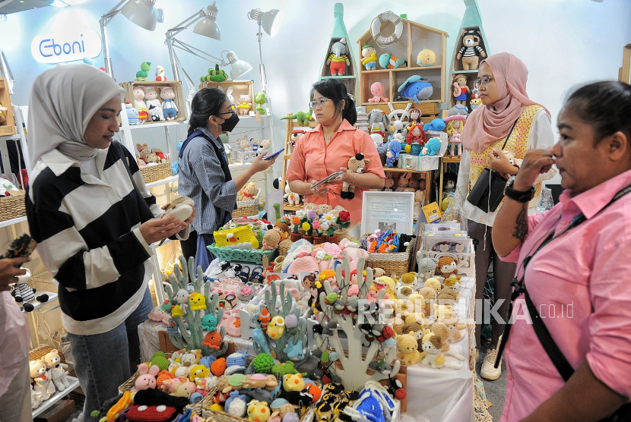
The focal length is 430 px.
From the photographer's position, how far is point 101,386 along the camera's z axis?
1.47m

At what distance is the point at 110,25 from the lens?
4996 millimetres

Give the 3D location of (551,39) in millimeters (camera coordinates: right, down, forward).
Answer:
(2272, -1650, 4098)

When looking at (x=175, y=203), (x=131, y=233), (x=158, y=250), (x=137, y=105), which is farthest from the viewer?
(x=158, y=250)

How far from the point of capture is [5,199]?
2.24 meters

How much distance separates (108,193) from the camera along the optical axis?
4.78ft

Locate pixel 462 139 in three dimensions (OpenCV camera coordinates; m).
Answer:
(0.86, -0.42, 2.48)

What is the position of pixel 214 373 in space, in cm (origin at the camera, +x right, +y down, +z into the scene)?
(-34, 54, 141)

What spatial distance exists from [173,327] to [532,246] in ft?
3.96

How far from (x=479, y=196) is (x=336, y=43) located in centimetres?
302

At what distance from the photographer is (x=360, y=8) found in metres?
4.79

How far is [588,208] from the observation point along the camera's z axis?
0.82m

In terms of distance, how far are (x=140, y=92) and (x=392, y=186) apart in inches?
97.1

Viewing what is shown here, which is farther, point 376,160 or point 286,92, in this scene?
point 286,92

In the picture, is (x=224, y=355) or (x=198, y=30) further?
(x=198, y=30)

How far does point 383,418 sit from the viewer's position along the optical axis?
120 centimetres

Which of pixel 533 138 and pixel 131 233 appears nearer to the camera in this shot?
pixel 131 233

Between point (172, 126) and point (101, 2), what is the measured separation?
1.64 m

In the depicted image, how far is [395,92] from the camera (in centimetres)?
459

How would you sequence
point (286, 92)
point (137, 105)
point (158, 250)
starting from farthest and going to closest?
point (286, 92)
point (158, 250)
point (137, 105)

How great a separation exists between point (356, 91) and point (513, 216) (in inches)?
153

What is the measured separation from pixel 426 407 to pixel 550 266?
72 cm

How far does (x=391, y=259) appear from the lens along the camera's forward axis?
178 centimetres
